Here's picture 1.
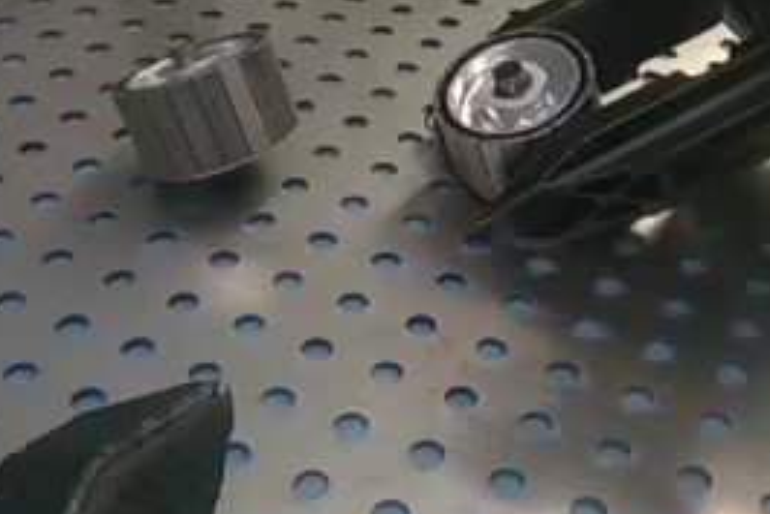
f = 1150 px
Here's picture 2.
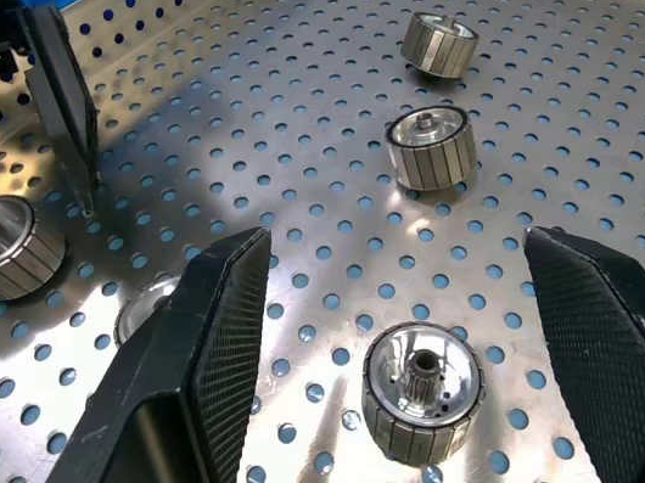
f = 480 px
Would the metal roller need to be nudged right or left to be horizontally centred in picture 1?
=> right
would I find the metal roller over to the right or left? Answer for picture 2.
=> right
